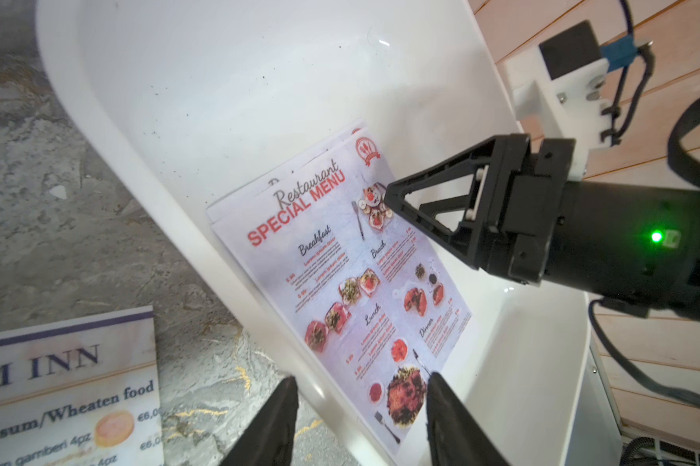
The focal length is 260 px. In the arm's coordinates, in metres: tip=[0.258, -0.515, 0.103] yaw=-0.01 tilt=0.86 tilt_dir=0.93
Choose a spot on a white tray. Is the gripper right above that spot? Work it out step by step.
White tray: at (236, 76)
Where the gripper would land: (285, 346)
Gap right in the image ~ -0.041 m
Gap up in the image ~ 0.150 m
Image right, in the arm's axes = (cos(yaw), sin(yaw)) = (cos(-0.01), sin(-0.01)) = (1.000, -0.010)
Image up, in the arm's axes = (-sin(yaw), cos(yaw)) = (0.010, 1.000)
Move = gap right * image right + gap up * image up = -0.041 * (1.000, -0.010) + 0.150 * (0.010, 1.000) = (-0.040, 0.150) m
New position = tip + move = (0.258, -0.515) + (-0.040, 0.150) = (0.218, -0.365) m
Length of the move = sqrt((-0.040)**2 + 0.150**2) = 0.155 m
Lined up (within 0.02 m)? 0.155 >= 0.02, so no
